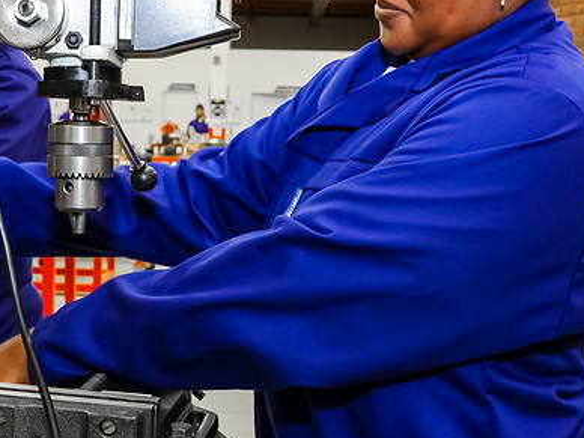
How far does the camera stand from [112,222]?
1.00 metres

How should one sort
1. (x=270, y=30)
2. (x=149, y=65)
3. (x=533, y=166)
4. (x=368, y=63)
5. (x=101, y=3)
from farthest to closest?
(x=270, y=30)
(x=149, y=65)
(x=368, y=63)
(x=533, y=166)
(x=101, y=3)

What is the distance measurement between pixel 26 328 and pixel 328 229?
0.85 ft

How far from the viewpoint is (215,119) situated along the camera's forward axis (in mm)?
6552

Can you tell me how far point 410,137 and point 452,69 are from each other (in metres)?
0.15

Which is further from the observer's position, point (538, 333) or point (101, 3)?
point (538, 333)

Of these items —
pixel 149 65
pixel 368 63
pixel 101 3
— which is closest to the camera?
pixel 101 3

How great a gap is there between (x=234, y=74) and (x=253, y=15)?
20.9 ft

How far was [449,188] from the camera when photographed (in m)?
0.72

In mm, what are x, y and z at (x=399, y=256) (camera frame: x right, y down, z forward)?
(86, 29, 703)

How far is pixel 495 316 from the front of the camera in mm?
754

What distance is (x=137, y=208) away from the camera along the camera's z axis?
1.03m

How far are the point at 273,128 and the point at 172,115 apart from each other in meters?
5.72

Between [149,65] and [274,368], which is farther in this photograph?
[149,65]

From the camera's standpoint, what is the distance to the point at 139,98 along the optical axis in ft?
2.35

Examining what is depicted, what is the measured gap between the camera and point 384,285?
70cm

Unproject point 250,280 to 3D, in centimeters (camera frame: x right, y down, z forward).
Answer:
(-4, 5, 70)

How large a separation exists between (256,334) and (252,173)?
0.46 meters

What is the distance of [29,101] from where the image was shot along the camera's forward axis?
140cm

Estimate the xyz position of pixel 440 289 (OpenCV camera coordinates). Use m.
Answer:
(0.12, 0.06, 0.72)

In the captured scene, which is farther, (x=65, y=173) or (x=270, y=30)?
(x=270, y=30)

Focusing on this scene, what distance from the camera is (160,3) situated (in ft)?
2.15

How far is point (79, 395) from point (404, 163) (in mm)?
330
